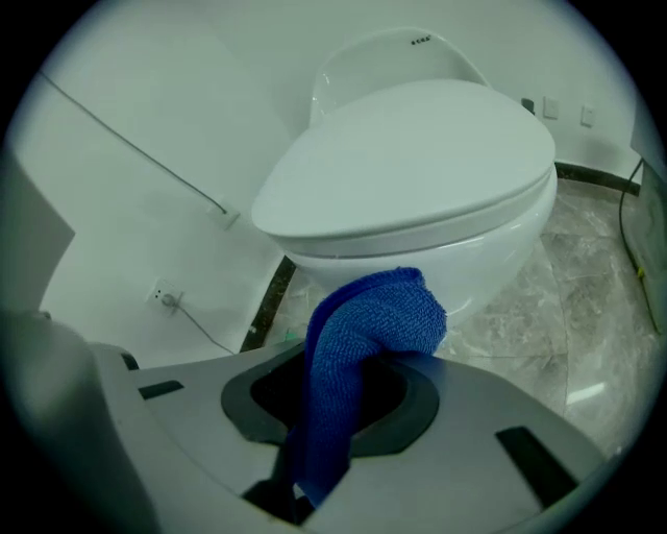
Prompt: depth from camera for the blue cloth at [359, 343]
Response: roughly 72mm

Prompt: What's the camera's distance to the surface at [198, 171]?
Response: roughly 401mm

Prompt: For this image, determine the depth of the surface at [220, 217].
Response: roughly 487mm

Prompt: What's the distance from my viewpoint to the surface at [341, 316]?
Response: roughly 81mm

